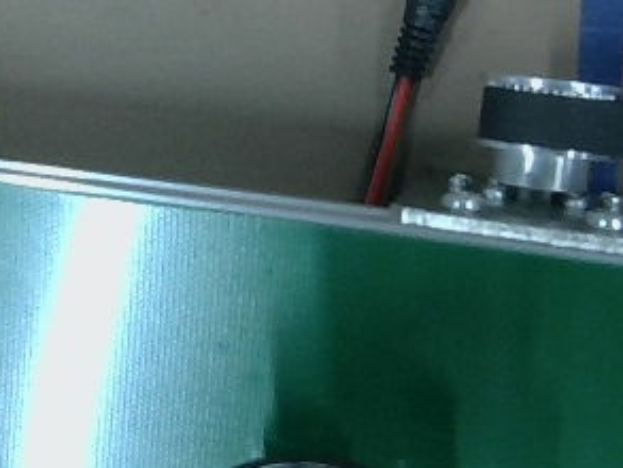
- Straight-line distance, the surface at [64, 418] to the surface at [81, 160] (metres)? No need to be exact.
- Around 0.08 metres.
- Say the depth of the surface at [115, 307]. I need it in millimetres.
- Around 180 millimetres.
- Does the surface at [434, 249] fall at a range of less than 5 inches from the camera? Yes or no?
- No.
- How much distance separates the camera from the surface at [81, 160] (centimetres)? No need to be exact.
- Around 25 centimetres.
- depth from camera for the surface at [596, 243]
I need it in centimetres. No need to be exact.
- Around 16 centimetres.
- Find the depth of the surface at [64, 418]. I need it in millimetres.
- Around 185 millimetres.
